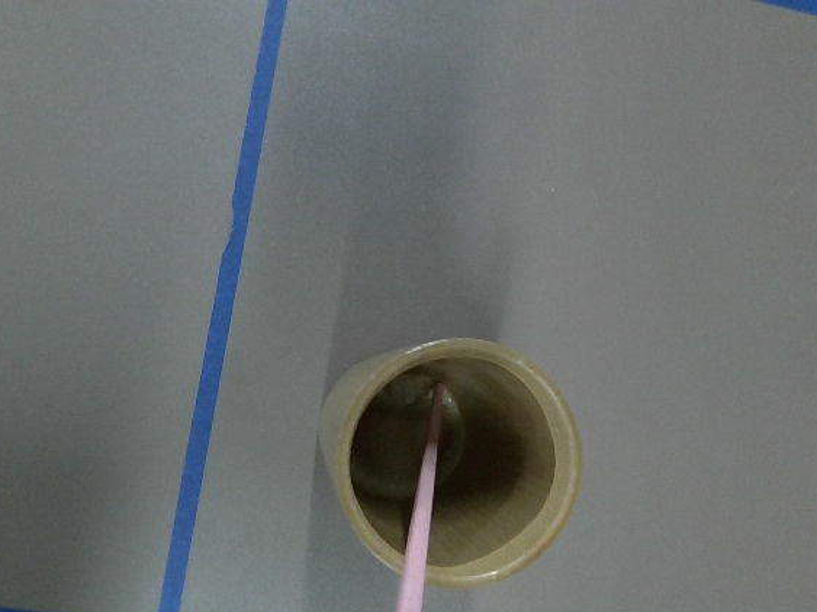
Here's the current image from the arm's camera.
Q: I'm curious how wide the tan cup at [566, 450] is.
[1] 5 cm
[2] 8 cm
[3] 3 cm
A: [2]
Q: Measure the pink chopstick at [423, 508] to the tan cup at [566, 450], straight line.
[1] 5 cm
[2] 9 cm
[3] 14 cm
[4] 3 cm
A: [1]
